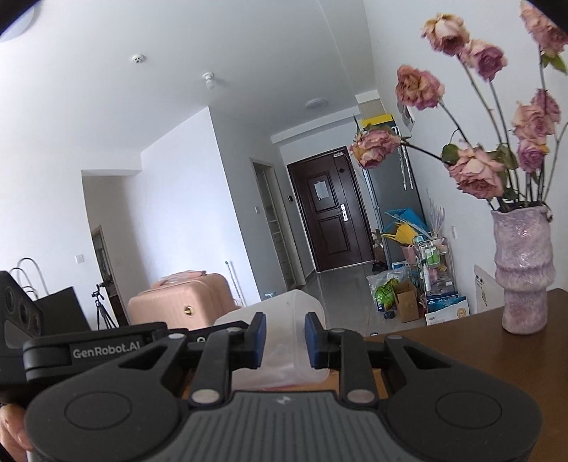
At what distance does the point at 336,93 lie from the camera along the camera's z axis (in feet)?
10.739

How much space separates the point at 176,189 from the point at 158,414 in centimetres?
350.8

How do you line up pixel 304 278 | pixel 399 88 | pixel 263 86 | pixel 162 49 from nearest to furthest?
pixel 399 88
pixel 162 49
pixel 263 86
pixel 304 278

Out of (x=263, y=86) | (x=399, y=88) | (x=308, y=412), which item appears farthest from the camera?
(x=263, y=86)

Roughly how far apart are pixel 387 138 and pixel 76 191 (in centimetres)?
332.4

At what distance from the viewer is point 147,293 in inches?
25.68

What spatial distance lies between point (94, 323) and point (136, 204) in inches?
75.30

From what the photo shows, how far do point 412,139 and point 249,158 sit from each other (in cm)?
228.4

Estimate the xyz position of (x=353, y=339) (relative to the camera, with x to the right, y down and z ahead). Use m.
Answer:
(0.025, 0.030, 0.090)

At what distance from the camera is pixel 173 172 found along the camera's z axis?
10.232 ft

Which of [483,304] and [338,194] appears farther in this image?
[338,194]

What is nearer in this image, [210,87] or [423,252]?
[423,252]

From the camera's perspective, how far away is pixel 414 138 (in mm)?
1938

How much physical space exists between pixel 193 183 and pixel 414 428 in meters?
3.349

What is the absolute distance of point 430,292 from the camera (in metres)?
1.834

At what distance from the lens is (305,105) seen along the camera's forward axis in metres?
3.492

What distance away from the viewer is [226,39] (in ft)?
5.440

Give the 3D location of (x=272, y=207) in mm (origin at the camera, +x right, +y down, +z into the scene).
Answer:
(-199, -784, 4138)

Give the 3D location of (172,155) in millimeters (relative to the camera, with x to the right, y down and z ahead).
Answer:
(-1480, -1332, 3083)

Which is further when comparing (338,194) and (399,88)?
(338,194)

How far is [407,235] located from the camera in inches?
93.83

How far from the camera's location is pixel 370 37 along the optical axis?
1.804 metres

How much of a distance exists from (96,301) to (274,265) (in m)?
2.348
